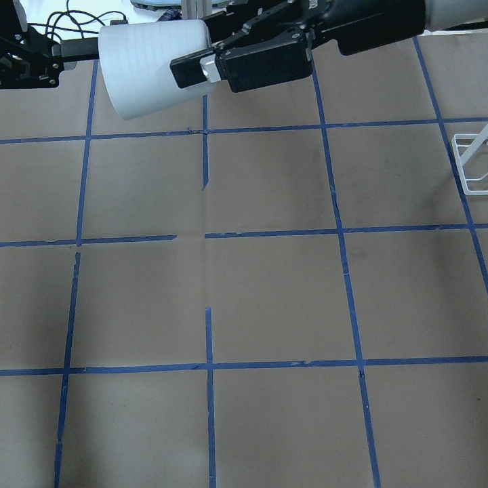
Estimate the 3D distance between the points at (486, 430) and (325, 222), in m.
0.416
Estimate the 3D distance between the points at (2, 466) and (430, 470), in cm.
65.2
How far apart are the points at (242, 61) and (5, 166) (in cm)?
78.4
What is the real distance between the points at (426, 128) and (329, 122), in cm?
19.2
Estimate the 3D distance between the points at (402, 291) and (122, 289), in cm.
49.2
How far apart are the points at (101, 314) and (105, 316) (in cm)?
0.8
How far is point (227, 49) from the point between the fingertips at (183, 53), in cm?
6.6
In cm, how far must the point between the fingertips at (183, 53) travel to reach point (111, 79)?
6.7
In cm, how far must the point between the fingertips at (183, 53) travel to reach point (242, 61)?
9.0
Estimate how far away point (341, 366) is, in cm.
77.3
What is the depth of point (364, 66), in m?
1.033
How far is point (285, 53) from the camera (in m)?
0.312
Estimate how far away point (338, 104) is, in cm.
99.0
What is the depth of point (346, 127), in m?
0.967
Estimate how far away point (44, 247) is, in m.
0.897
